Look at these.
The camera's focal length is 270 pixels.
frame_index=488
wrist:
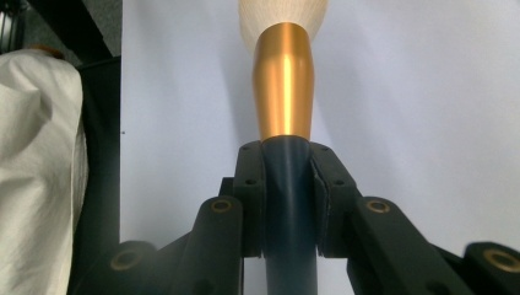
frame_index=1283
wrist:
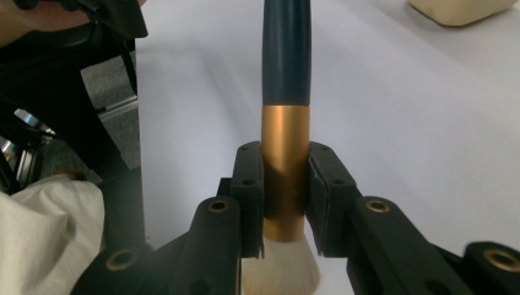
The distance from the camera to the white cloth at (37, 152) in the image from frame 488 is 23cm.
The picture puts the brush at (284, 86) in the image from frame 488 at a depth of 8cm.
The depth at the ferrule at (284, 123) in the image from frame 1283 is 7cm.
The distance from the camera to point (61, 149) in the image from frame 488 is 26cm.
